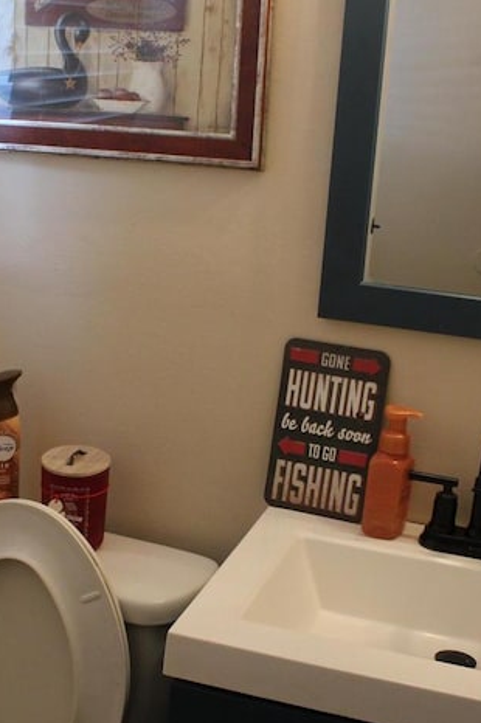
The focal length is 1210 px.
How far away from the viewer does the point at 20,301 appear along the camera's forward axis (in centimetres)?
193

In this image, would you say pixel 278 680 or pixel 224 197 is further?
pixel 224 197

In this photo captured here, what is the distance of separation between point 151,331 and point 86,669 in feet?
1.75

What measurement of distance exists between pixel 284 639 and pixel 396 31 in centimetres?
83

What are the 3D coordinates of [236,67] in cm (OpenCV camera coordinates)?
(-1, -42, 174)

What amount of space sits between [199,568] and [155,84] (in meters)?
0.72

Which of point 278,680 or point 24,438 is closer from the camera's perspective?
point 278,680

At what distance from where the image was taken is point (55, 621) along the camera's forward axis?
167 cm

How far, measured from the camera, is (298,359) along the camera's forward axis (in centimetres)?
180

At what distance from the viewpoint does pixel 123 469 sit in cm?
194

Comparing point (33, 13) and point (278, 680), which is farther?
point (33, 13)

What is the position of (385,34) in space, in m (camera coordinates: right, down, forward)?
(0.20, -0.44, 1.67)

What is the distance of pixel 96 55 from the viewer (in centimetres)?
180

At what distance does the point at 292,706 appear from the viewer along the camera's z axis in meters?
1.38

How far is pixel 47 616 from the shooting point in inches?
65.9

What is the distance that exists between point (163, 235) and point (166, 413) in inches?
11.0

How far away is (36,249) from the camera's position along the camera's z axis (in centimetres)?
191

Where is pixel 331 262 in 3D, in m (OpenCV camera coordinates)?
(0.13, -0.14, 1.75)

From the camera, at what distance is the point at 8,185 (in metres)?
1.89

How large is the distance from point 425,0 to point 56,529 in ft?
2.86

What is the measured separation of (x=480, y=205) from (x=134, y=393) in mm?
604
